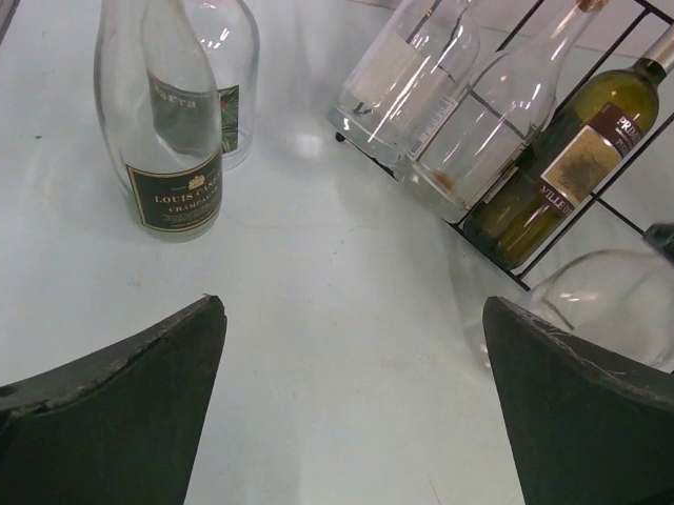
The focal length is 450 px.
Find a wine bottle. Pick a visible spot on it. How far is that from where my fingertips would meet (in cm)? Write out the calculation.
Where the fingertips would meet: at (349, 307), depth ≈ 14.9 cm
Wine bottle: at (600, 125), depth ≈ 39.5 cm
Ahead = object depth − fingertip depth = 39.5 − 14.9 = 24.6 cm
Right of the fingertips ≈ 21.7 cm
Down from the fingertips ≈ -13.0 cm
Straight-line distance = √(ahead² + right² + down²) = √(24.6² + 21.7² + (-13.0)²) = 35.3 cm
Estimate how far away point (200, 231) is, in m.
0.410
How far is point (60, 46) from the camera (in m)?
0.489
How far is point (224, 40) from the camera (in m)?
0.355
